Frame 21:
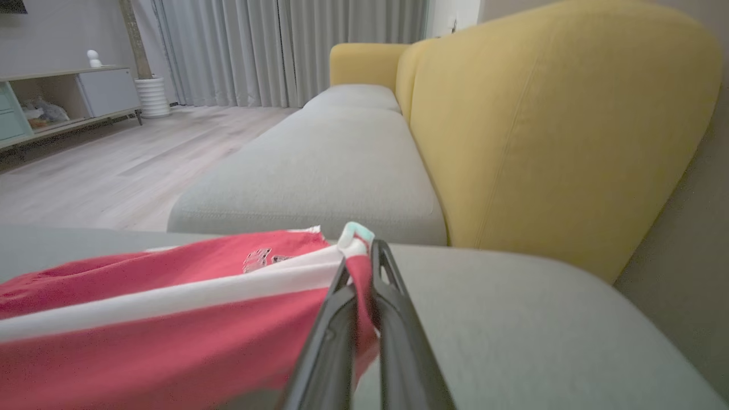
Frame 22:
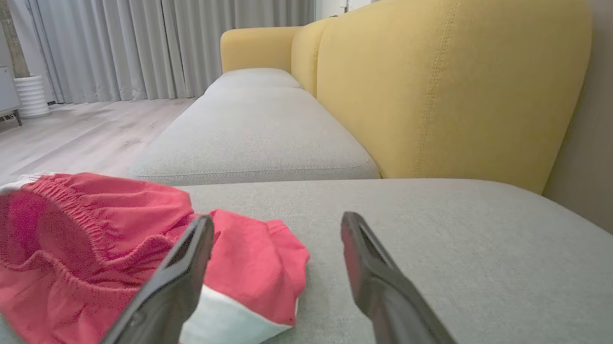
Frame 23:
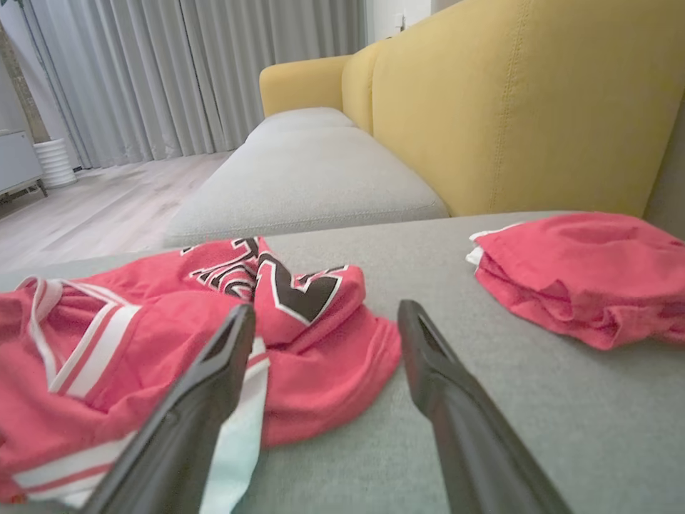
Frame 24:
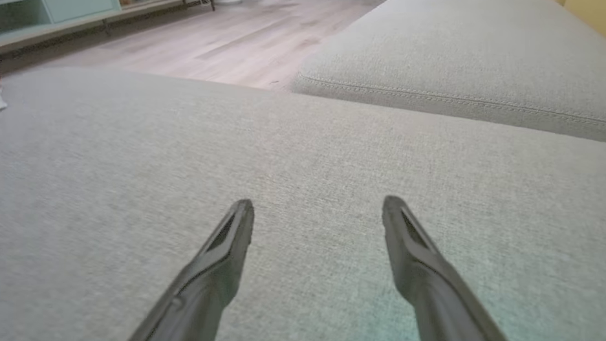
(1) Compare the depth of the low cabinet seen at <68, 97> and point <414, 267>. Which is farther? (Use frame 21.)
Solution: the low cabinet seen at <68, 97>
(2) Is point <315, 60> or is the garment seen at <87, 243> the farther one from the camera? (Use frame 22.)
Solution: point <315, 60>
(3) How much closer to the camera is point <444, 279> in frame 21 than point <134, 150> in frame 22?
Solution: 60.5 inches
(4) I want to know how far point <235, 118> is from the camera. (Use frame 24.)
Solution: 10.7 inches
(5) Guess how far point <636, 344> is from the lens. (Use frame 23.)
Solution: 9.4 inches
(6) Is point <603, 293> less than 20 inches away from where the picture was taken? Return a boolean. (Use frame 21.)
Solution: true
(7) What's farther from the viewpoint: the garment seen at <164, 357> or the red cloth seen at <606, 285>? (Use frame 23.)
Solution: the red cloth
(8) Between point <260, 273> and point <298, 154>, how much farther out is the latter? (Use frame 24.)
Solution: 3.1 inches
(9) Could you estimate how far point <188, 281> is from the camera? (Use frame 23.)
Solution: 10.1 inches
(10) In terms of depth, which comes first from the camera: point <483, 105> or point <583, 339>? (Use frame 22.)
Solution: point <583, 339>
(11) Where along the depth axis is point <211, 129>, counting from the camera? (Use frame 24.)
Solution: 9.9 inches
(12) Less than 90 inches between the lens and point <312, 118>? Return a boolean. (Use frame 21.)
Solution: true
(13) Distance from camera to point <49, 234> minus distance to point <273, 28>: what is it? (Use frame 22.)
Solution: -101.3 inches
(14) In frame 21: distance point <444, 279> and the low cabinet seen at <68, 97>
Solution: 120.5 inches
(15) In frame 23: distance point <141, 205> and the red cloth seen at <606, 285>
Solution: 93.0 inches
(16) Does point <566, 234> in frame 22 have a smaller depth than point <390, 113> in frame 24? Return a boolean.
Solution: false
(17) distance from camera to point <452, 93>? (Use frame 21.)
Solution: 24.4 inches
